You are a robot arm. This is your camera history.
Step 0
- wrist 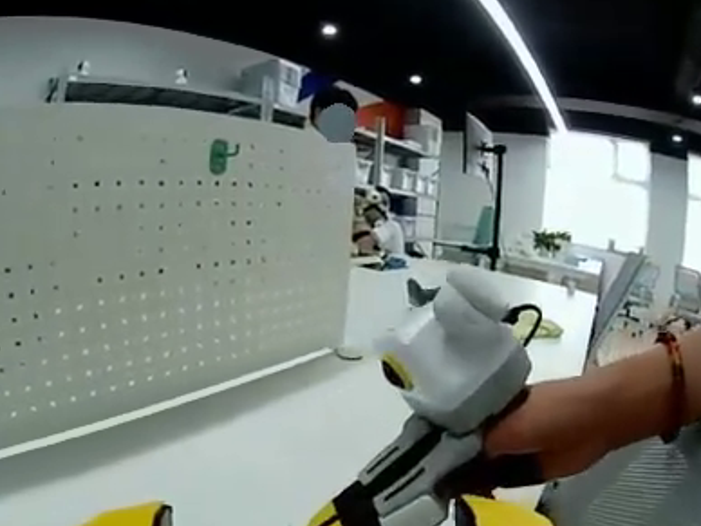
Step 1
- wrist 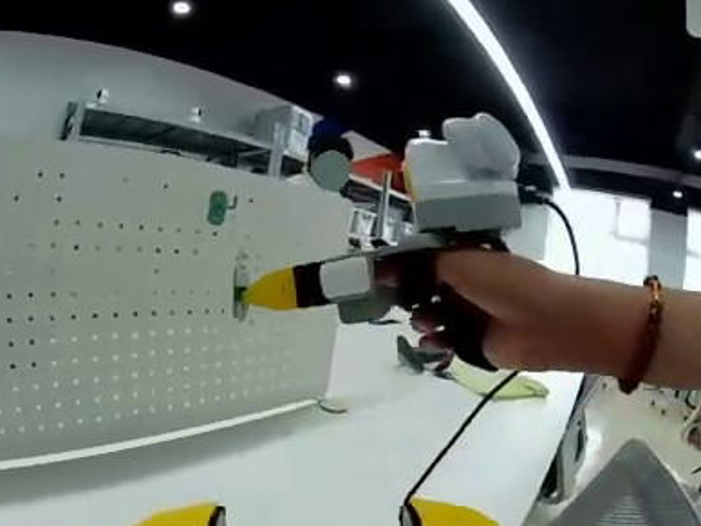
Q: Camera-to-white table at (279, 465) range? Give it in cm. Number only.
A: 43
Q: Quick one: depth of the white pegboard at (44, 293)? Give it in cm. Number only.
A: 31
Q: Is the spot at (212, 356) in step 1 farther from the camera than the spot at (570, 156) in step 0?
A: No.
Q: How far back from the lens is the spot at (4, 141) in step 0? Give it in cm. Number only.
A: 24
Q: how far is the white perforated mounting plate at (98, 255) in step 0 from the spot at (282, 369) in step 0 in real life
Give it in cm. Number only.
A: 34
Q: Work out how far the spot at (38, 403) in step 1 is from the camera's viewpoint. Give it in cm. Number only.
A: 30
